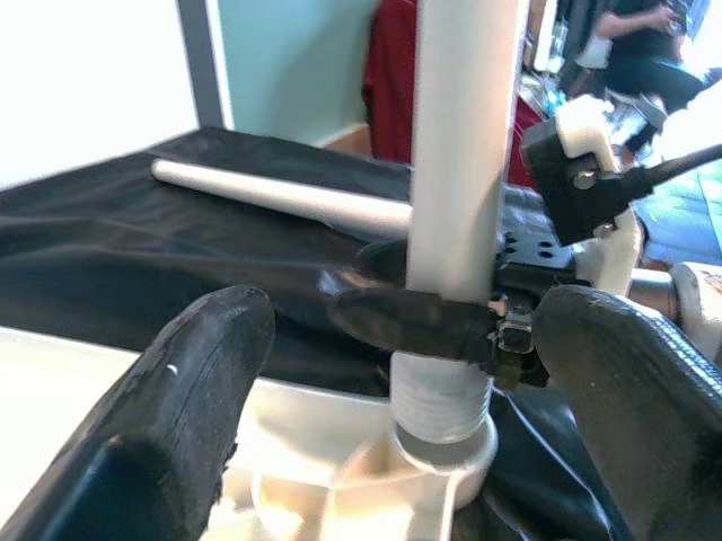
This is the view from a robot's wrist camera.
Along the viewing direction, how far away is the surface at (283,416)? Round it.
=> 26 cm
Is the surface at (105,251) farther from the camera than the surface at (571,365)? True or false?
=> True
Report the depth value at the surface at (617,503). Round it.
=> 7 cm
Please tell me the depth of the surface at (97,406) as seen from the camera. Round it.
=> 6 cm
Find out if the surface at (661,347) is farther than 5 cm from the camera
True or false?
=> True
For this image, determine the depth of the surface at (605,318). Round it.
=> 8 cm
